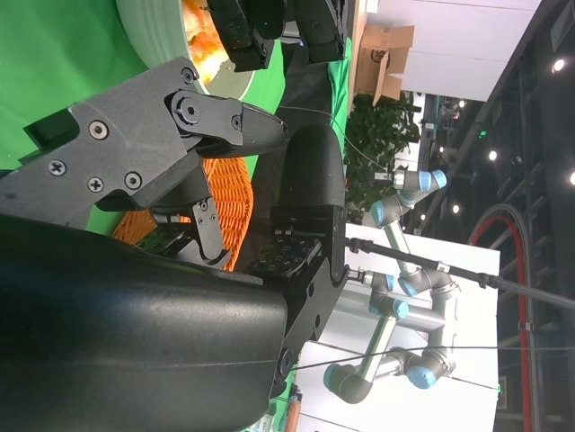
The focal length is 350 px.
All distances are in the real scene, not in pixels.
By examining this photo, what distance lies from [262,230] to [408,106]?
4063 mm

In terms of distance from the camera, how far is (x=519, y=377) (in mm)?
3901

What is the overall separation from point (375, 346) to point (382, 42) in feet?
5.99

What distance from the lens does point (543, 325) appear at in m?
3.64

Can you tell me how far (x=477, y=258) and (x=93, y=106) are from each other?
223.8cm

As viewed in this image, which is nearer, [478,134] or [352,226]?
[352,226]

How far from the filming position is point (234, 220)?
1.743 ft

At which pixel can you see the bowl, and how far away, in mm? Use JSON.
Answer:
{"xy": [148, 36], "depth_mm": 304}

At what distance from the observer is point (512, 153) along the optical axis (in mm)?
4765

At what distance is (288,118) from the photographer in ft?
3.77

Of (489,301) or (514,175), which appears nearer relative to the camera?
(489,301)

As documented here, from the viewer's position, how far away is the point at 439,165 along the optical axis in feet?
18.66

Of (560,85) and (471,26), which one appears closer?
(471,26)

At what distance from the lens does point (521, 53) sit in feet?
15.27

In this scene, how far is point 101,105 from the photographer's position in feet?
0.30

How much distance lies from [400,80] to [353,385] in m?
2.09

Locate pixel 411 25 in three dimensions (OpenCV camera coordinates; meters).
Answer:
(0.776, -1.217, 2.229)

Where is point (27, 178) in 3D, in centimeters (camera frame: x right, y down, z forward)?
(-6.0, -0.8, 7.9)
